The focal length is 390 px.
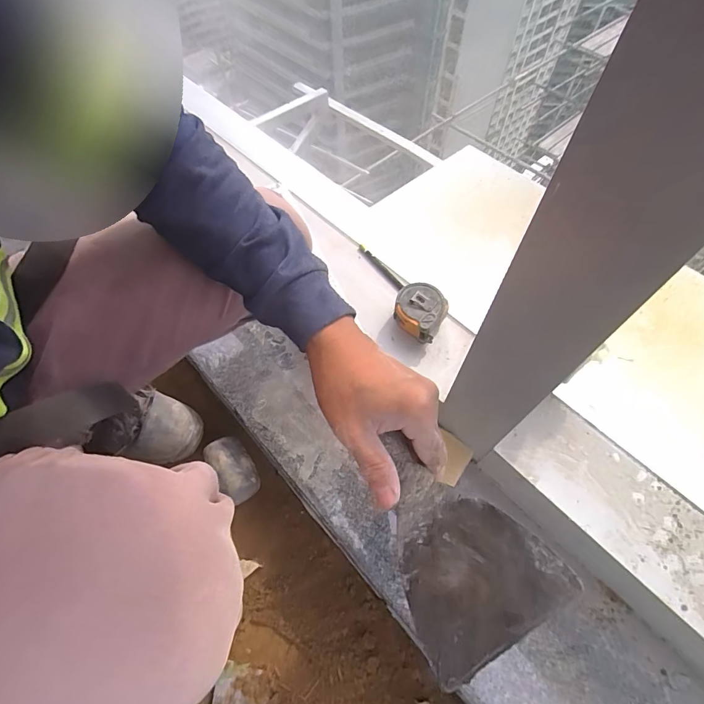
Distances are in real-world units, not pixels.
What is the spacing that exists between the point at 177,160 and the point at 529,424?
47.8 centimetres

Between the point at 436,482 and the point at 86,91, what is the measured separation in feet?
1.237

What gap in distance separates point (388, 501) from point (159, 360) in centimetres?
27.8

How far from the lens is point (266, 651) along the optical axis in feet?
1.725

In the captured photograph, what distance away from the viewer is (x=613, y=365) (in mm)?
1896

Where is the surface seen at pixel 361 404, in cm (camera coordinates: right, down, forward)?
(0.7, 3.5, 26.1)

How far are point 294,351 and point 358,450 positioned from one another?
1.323 ft

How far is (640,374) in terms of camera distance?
1857 mm

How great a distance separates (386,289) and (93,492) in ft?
1.624

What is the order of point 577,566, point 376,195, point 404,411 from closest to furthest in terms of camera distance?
point 404,411 < point 577,566 < point 376,195

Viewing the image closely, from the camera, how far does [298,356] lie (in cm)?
64.3

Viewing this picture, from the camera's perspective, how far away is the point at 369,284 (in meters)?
0.631

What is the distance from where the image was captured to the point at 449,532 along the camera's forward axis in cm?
25.0

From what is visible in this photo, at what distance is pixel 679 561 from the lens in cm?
42.2

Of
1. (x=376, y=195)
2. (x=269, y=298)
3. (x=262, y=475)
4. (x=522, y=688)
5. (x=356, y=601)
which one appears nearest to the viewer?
(x=269, y=298)

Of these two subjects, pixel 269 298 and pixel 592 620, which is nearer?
pixel 269 298

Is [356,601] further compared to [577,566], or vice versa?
[356,601]

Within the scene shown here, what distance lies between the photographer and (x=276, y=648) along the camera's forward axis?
529 mm

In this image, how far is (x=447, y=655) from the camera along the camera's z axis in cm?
22.4

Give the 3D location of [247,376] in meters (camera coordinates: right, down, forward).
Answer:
(-0.167, 0.039, 0.626)

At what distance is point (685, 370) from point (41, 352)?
227.2 cm

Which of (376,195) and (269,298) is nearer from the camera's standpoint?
(269,298)

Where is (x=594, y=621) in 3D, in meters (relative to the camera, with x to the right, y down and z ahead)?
(0.284, 0.315, 0.457)
